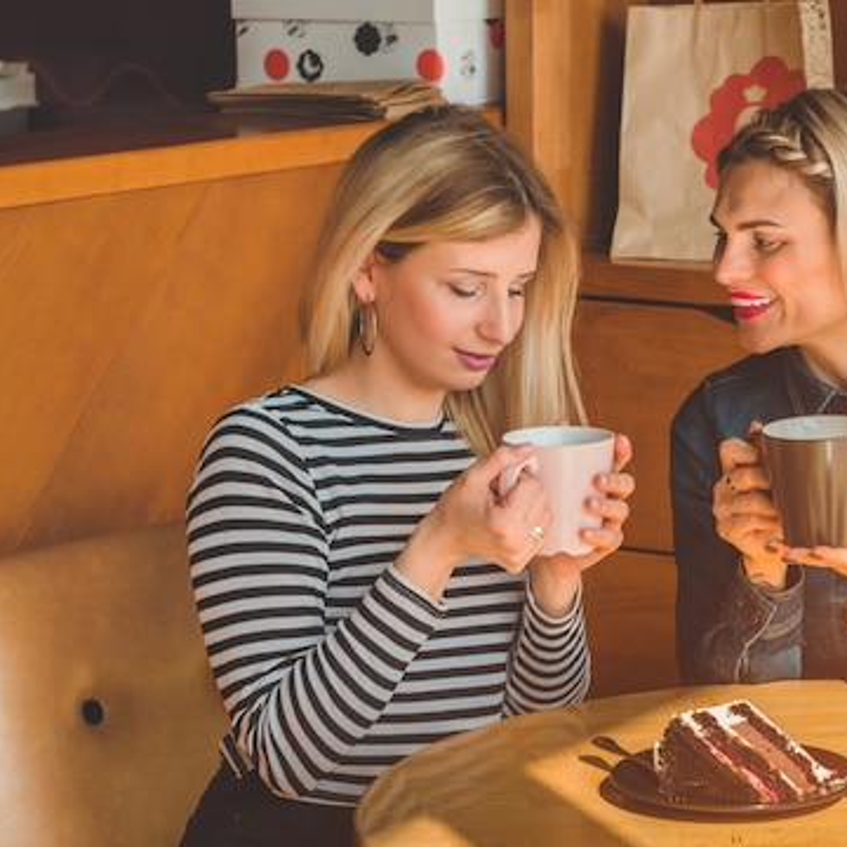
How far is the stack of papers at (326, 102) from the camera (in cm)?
294.9
